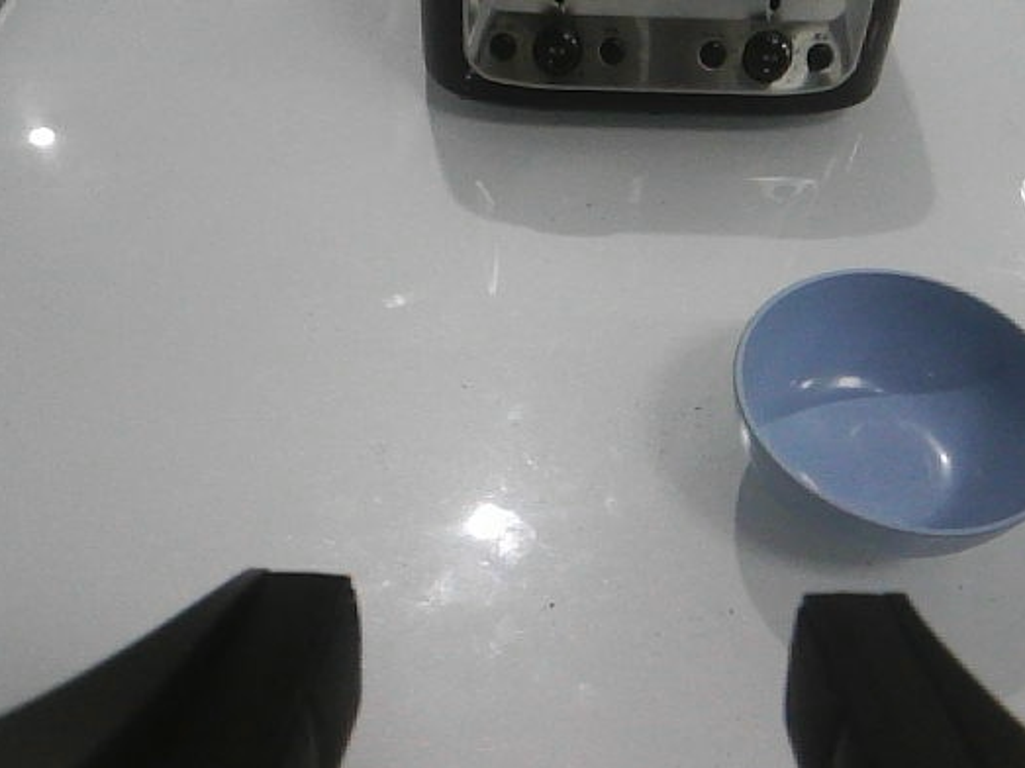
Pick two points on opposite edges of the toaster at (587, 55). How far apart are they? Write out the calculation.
Real span ≈ 25.7 cm
Endpoints: (426, 55), (882, 55)
Apparent span = 882 − 426 = 456 px
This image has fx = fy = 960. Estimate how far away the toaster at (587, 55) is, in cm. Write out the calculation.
Depth = focal length × real span / apparent span = 960 × 25.7 / 456 = 54.1 cm
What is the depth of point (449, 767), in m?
0.34
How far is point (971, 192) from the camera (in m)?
0.55
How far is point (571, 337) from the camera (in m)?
0.47
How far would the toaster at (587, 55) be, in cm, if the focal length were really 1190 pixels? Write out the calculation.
Depth = focal length × real span / apparent span = 1190 × 25.7 / 456 = 67.1 cm
